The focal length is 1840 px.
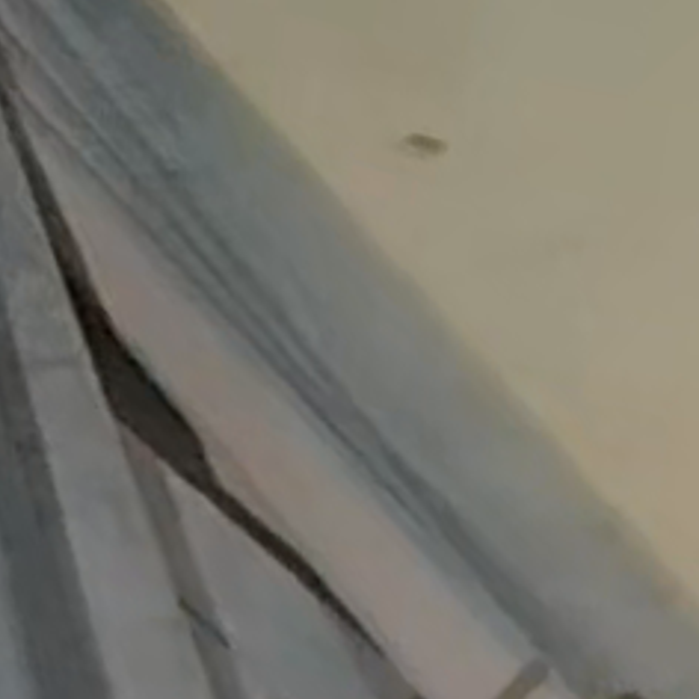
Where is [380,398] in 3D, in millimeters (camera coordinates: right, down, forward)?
(13, 21, 792)

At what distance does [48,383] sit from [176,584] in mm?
124

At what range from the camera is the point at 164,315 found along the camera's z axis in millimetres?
828

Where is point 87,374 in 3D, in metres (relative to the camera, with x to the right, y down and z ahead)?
(-0.111, 0.011, 0.790)

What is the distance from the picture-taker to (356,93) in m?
1.082

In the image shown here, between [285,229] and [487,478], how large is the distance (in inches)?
7.53

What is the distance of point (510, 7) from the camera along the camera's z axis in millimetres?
1104

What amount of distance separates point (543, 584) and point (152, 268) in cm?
25.7

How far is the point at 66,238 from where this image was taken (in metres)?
0.863

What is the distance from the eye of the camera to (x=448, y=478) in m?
0.755

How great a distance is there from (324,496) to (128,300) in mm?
150

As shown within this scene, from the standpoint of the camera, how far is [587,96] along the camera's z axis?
3.518 ft

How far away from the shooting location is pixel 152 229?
87.8 cm

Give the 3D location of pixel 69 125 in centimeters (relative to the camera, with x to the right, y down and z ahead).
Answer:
(-14.0, -11.1, 94.7)

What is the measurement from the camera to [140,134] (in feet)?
3.121

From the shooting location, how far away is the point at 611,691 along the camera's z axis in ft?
2.193
